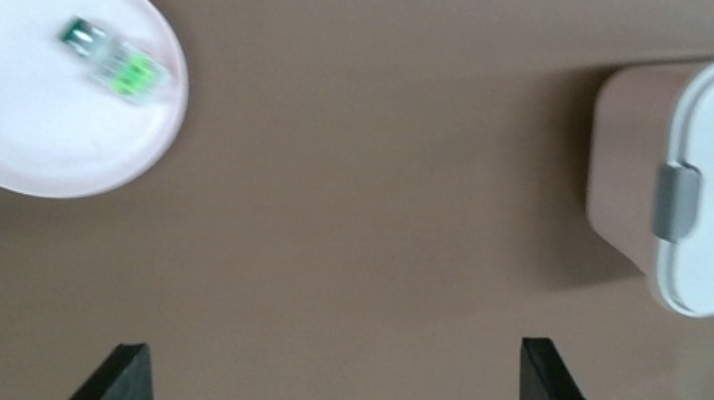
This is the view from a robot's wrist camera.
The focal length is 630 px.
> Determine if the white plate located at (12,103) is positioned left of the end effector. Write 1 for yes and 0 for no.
1
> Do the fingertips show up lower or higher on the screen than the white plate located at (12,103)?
lower
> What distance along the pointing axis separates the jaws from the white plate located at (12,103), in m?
0.313 metres
